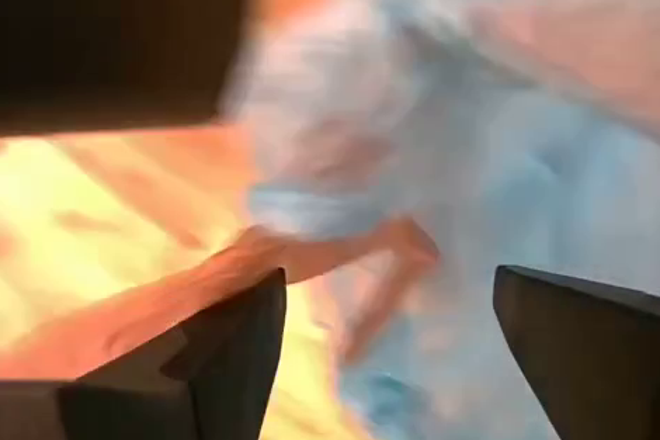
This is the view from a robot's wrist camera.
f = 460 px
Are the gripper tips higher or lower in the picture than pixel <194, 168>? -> The gripper tips are lower in the picture.
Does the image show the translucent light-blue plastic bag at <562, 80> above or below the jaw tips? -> The translucent light-blue plastic bag at <562, 80> appears above the jaw tips in the image.
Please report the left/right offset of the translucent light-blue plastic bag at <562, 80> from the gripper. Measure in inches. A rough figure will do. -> Maybe 4 inches right.
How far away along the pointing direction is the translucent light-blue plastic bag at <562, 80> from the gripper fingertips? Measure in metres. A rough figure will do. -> 0.15 metres forward.
